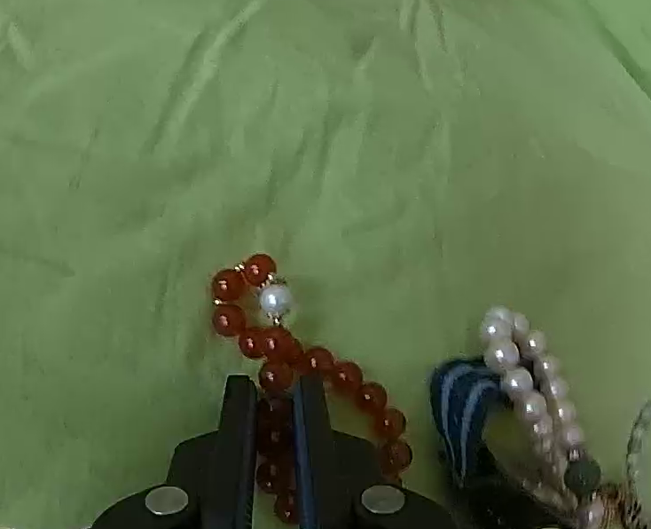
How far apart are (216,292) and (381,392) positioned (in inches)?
1.82

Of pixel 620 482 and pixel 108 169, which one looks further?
pixel 620 482

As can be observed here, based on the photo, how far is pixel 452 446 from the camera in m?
0.132

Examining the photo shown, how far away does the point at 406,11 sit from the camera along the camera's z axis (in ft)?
0.685

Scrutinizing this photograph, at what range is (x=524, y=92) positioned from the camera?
9.26 inches

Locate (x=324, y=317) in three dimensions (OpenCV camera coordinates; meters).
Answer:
(0.000, 0.013, 0.133)

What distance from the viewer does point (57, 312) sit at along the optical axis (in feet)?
0.329

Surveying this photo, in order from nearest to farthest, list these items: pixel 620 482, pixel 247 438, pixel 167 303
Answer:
pixel 247 438
pixel 167 303
pixel 620 482

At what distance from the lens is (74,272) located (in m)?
0.105

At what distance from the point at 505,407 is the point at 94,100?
137 mm

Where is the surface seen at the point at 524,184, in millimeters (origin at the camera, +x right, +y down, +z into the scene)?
(79, -31, 204)

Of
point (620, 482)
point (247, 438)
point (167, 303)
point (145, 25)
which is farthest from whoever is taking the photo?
point (620, 482)

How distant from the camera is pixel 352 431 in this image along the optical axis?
12.6 centimetres

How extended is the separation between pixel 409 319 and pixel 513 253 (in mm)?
59

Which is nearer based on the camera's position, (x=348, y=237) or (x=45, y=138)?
(x=45, y=138)

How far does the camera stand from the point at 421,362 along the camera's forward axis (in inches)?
5.68

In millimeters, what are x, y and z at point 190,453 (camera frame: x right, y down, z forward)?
(-24, 35, 94)

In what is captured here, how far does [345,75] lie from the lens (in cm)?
17.2

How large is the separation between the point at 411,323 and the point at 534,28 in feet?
0.725

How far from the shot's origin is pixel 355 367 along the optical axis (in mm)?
129

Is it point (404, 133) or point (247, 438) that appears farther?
point (404, 133)

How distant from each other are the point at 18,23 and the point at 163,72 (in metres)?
0.043

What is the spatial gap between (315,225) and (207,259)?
33 mm
